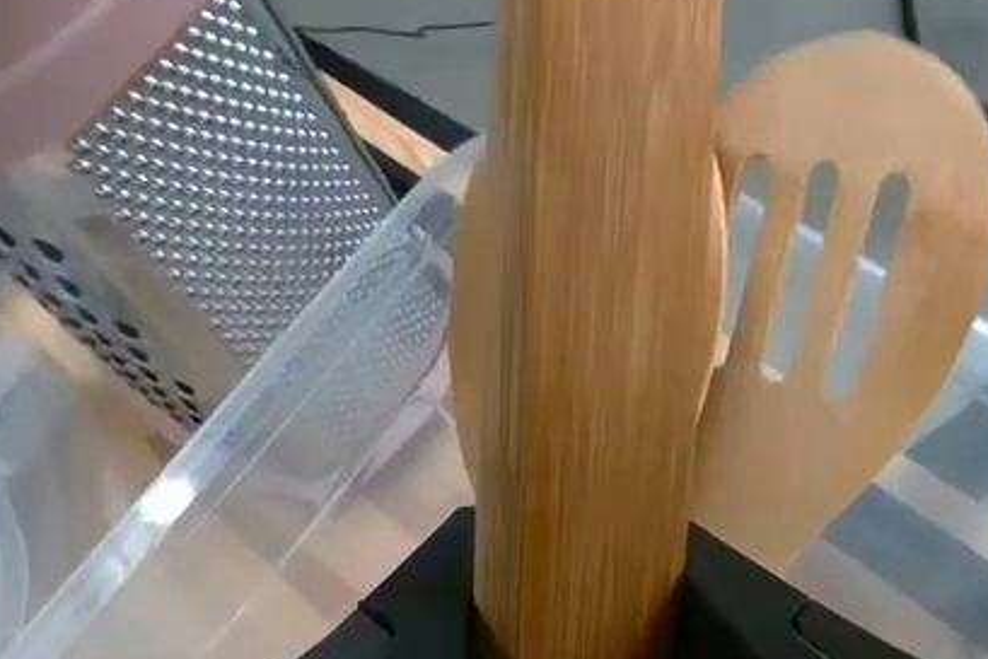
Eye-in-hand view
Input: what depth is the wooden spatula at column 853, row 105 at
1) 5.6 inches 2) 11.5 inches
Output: 1
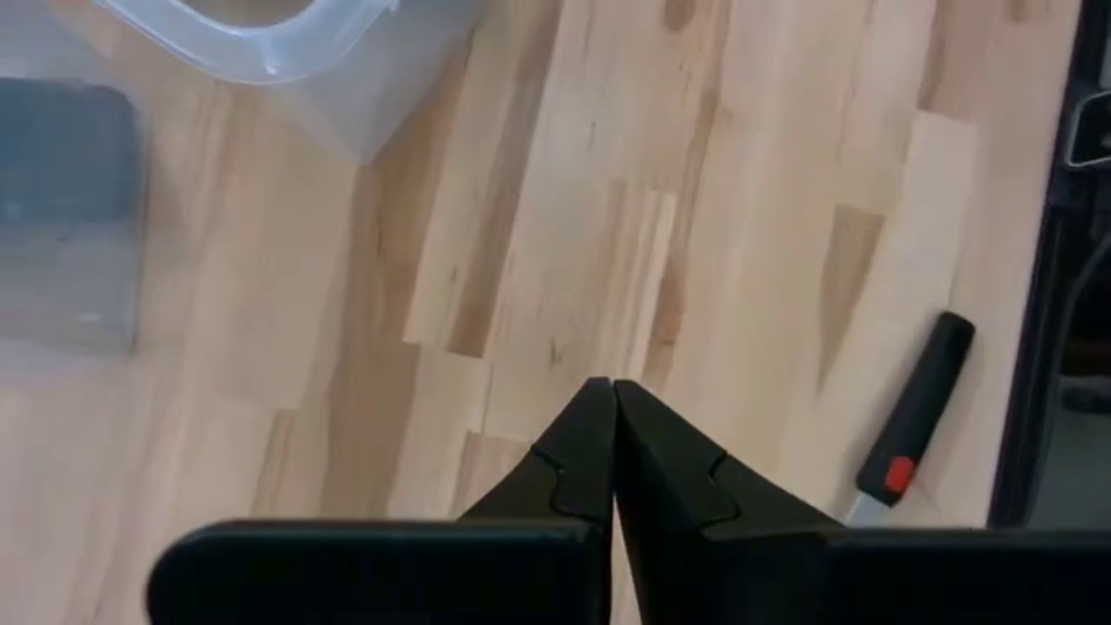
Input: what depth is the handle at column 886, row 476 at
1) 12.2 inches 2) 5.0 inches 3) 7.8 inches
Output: 1
